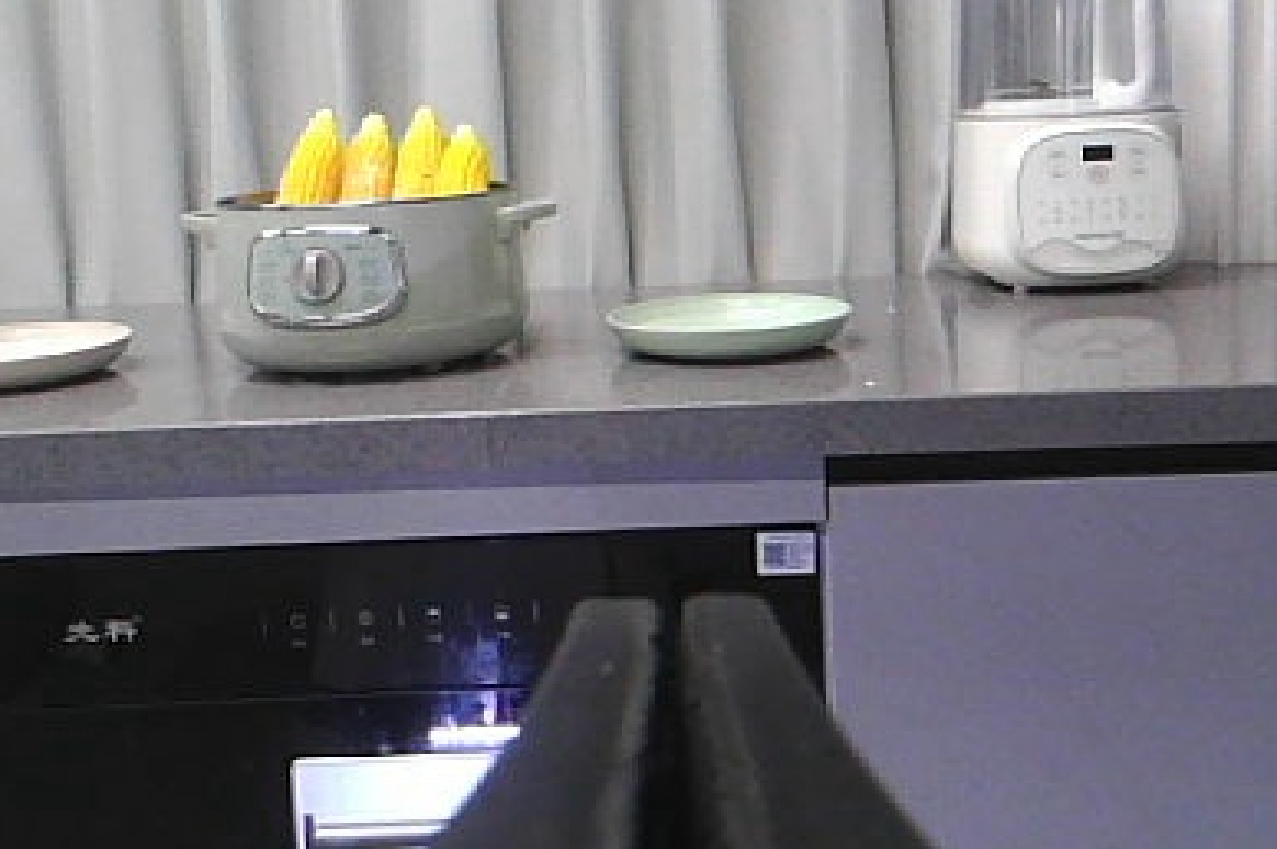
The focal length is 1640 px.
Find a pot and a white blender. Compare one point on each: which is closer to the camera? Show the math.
Pot: at (334, 287), depth ≈ 119.7 cm
White blender: at (1064, 123), depth ≈ 150.7 cm
Comparison: 119.7 < 150.7
Closer to the camera: pot
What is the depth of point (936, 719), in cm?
113.6
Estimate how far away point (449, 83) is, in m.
1.700
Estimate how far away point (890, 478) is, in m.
1.044
